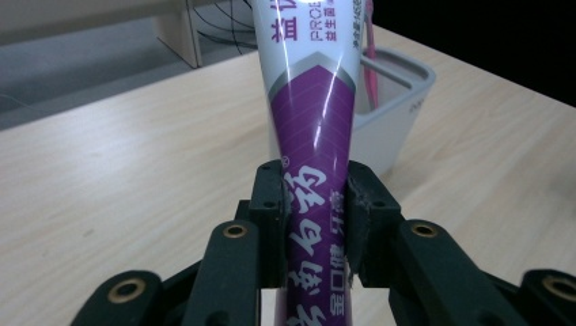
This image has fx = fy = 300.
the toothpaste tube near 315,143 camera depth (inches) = 3.4
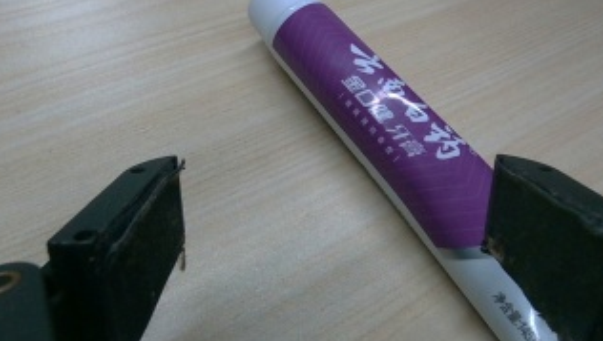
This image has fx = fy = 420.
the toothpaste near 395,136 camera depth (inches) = 5.4
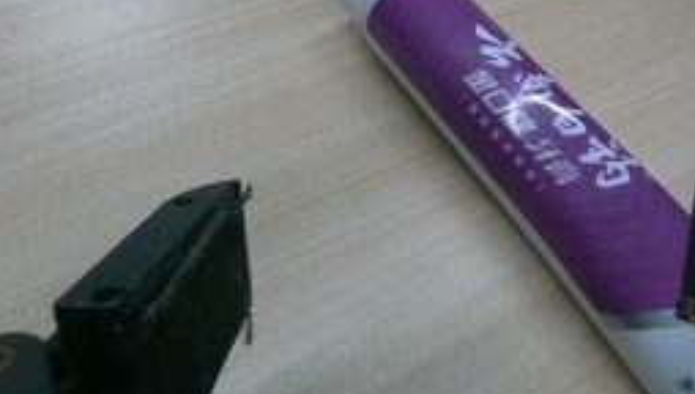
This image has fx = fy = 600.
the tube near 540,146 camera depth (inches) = 5.3
